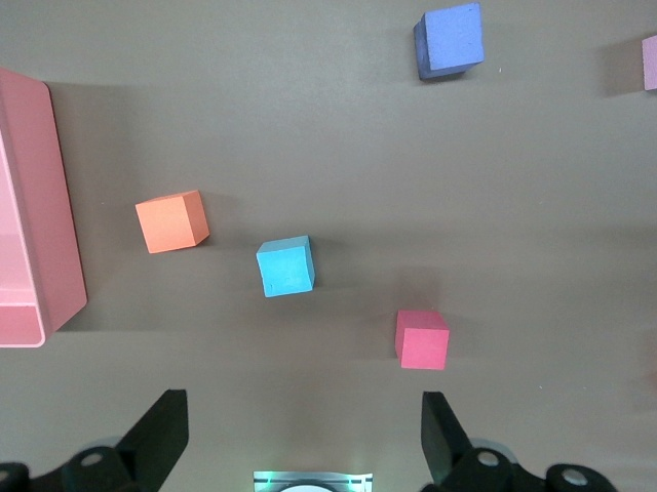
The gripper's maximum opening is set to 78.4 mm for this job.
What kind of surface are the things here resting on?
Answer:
A plain grey surface
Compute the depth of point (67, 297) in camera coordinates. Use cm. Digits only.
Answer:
51.7
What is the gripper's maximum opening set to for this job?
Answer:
78.4 mm
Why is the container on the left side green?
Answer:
The container on the left is actually pink, not green.
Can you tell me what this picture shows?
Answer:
A gripper's two black fingers reach in from the bottom over a grey surface scattered with colourful cubes, with a pink container at the left.
